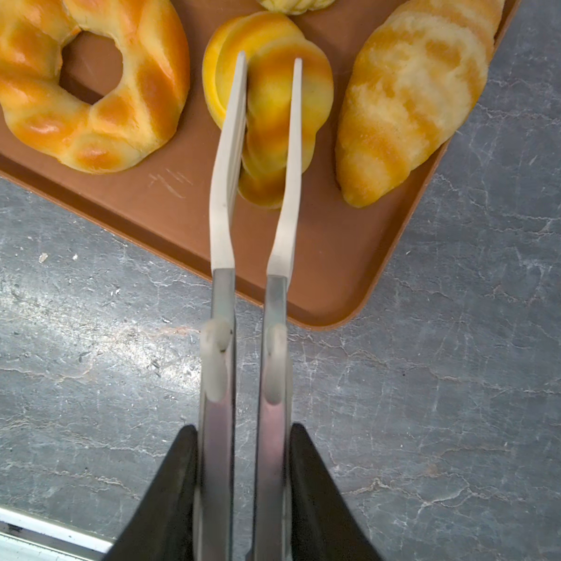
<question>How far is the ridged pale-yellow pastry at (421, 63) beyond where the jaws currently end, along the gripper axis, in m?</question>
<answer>0.120 meters from the fingertips.</answer>
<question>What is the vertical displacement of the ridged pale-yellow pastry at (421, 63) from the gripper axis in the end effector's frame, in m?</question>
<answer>Estimate: 0.103 meters up.</answer>
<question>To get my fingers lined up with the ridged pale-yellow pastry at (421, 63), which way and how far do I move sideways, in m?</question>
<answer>From here, 0.091 meters to the right.</answer>
